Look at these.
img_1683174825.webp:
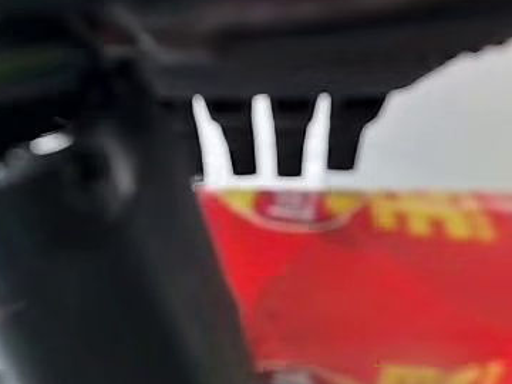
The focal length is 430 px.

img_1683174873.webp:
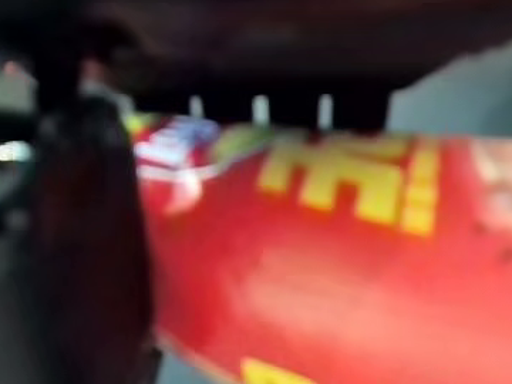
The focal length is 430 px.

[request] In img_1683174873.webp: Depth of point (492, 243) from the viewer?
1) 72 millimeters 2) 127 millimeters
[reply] 1) 72 millimeters
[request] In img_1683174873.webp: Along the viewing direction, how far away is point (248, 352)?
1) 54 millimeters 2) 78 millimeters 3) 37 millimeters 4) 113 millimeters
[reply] 2) 78 millimeters
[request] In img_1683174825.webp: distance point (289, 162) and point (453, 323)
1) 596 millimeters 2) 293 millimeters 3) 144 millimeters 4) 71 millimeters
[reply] 4) 71 millimeters
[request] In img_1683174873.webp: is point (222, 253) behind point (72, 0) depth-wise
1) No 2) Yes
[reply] 2) Yes
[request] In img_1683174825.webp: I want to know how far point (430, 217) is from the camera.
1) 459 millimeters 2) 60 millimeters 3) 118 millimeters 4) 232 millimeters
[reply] 3) 118 millimeters
